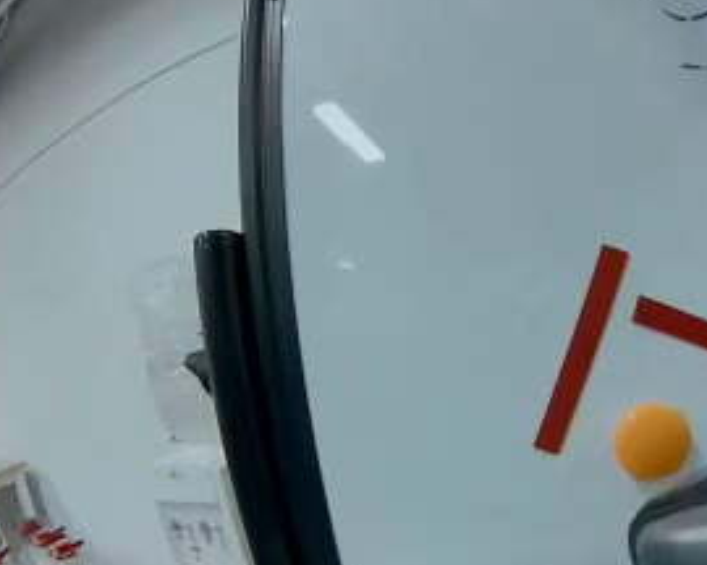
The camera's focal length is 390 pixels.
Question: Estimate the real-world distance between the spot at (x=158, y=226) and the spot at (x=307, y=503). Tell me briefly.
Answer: They're about 142.3 cm apart.

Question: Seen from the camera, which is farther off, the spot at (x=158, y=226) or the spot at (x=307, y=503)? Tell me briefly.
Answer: The spot at (x=158, y=226).

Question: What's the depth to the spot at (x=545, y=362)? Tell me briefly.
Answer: Approximately 12.8 cm.

